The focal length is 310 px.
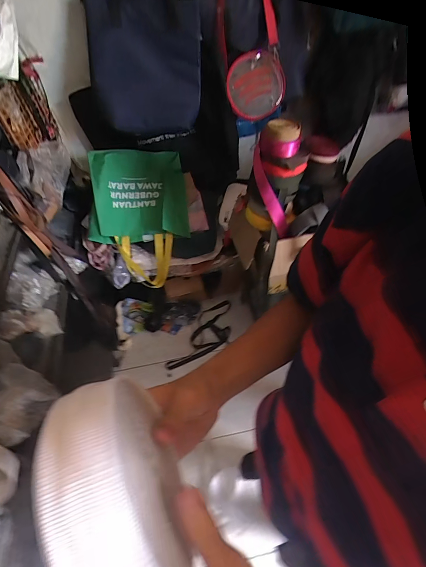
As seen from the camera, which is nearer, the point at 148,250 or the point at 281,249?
the point at 281,249

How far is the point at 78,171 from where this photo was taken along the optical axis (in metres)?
1.297

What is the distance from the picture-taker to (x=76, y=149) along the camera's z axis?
3.962 feet

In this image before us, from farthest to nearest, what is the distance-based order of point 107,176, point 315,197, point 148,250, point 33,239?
point 148,250
point 107,176
point 315,197
point 33,239

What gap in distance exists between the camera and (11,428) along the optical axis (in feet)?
2.261

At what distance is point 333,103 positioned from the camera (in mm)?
1229

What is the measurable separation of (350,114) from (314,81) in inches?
7.38

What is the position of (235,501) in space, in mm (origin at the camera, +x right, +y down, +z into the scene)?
(84, 801, 1147)

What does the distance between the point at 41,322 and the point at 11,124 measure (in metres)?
0.575

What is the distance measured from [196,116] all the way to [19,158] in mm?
643

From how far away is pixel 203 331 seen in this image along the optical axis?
1650 millimetres

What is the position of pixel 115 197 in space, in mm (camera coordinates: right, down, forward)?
(-391, -348, 1253)

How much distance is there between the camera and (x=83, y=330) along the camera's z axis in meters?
1.419

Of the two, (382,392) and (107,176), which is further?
(107,176)

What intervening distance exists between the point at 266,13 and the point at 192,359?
1392 millimetres

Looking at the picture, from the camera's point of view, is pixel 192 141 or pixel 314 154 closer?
pixel 314 154

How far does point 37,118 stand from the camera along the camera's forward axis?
3.303 feet

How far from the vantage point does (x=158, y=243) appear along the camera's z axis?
129.4cm

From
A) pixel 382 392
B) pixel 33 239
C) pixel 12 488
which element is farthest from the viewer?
pixel 33 239

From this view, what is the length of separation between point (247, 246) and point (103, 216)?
57.1 cm

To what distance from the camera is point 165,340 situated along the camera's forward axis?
1635 mm

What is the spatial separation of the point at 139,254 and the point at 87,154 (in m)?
0.436

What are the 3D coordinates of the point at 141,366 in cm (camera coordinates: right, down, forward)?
(-35.7, 41.3, 155.5)
